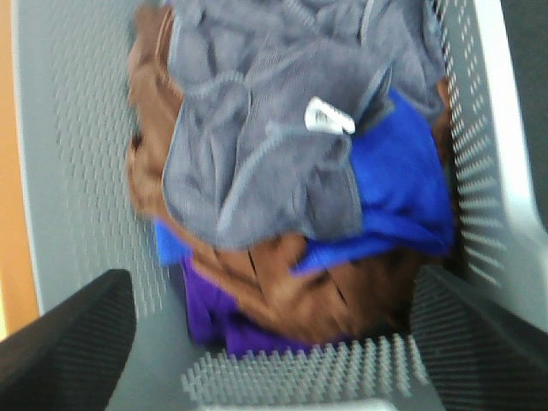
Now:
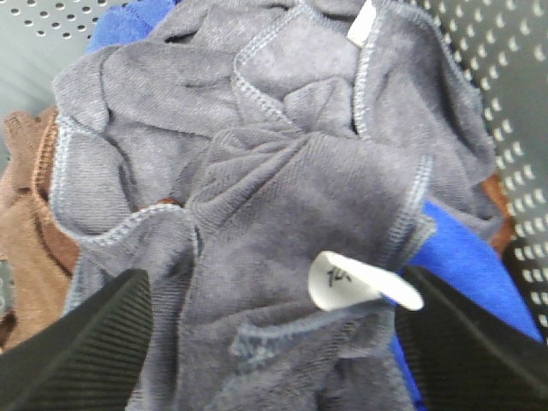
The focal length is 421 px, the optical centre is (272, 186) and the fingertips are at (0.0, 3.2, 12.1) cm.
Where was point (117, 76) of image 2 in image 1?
out of view
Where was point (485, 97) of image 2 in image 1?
[442, 26]
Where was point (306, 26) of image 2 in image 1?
out of view
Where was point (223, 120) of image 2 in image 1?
[274, 25]
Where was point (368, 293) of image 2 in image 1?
[336, 128]
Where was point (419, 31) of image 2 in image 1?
out of view
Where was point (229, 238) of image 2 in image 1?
[268, 97]
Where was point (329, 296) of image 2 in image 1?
[315, 126]
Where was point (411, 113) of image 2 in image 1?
[396, 32]
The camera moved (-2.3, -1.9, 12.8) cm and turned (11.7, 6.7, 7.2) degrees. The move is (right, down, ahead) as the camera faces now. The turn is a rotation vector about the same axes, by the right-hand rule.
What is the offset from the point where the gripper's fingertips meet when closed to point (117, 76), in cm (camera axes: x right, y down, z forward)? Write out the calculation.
In image 1: out of view, so can't triangulate
Depth ≈ 21.1 cm
Right of the camera = (x - centre x) · depth / focal length = (117 - 272) · 21.1 / 421 = -7.8 cm
Down from the camera = (y - centre y) · depth / focal length = (76 - 186) · 21.1 / 421 = -5.5 cm
Offset = (right, down, depth) - fingertips = (-7.8, -5.5, 21.1) - (0.0, 3.2, 12.1) = (-7.8, -8.7, 9.0) cm
Is that point where the fingertips would close? no
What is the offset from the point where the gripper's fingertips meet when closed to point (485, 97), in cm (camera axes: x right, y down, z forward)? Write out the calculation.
In image 1: (442, 26)
Lens distortion: small
Without the rotation = (442, 26) rotated by (-11.7, -6.7, -7.2) degrees = (365, 107)
Disparity in x = 365 - 485 = -120 px
Pixels from centre = 365 - 272 = 93 px
Depth = (focal length · move right - pixels from centre · move ahead) / disparity = (421 · (-2.3) - 93 · 12.8) / (-120) = (-968.3 - 1190.4) / (-120) = -2158.7 / (-120) = 18.0 cm
Right of the camera = (x - centre x) · depth / focal length = (485 - 272) · 18.0 / 421 = 9.1 cm
Down from the camera = (y - centre y) · depth / focal length = (97 - 186) · 18.0 / 421 = -3.8 cm
Offset = (right, down, depth) - fingertips = (9.1, -3.8, 18.0) - (0.0, 3.2, 12.1) = (9.1, -7.0, 5.9) cm
Is that point where the fingertips would close? no
